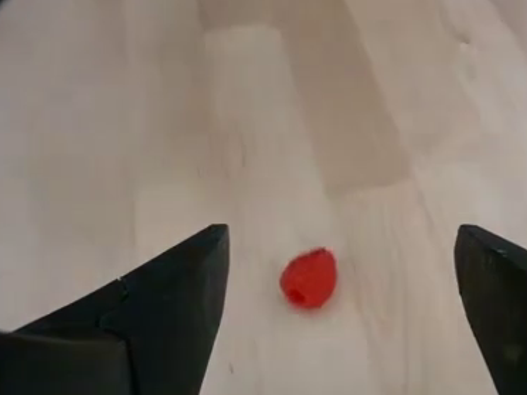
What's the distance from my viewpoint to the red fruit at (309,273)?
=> Somewhere near 0.192 metres.
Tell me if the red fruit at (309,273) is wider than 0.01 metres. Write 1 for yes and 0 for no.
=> 1
